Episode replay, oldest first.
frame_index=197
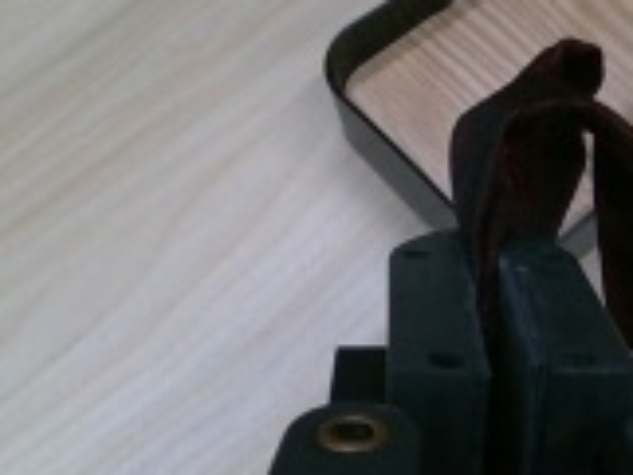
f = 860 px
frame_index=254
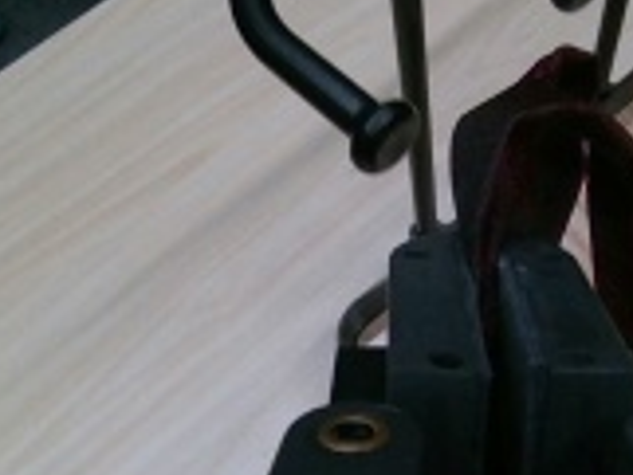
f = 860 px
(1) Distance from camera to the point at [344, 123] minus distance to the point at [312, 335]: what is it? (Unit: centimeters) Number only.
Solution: -19.2
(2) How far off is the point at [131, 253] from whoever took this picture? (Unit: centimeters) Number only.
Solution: 36.9
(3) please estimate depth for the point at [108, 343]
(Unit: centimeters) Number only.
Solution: 34.8
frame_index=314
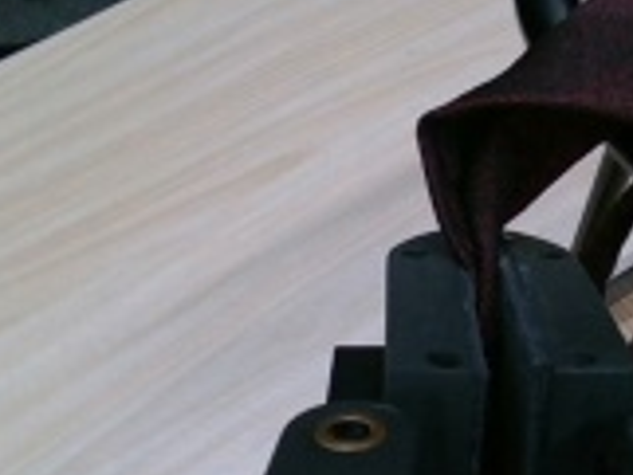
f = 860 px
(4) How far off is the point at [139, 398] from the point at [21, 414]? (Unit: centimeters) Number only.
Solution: 3.9
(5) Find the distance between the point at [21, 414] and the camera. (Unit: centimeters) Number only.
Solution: 28.9
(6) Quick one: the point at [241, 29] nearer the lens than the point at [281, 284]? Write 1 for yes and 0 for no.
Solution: 0
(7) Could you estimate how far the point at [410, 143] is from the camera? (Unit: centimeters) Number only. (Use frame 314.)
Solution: 32.7
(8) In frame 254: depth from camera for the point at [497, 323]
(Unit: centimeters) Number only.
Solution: 10.0
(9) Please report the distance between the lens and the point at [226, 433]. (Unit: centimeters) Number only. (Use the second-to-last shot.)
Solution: 31.8
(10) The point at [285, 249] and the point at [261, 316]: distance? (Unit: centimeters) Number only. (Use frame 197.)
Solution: 2.4
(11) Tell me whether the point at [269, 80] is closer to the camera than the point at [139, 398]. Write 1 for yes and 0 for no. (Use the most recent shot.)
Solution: 0
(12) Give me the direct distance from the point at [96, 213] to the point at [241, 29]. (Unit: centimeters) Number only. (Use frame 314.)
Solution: 10.1
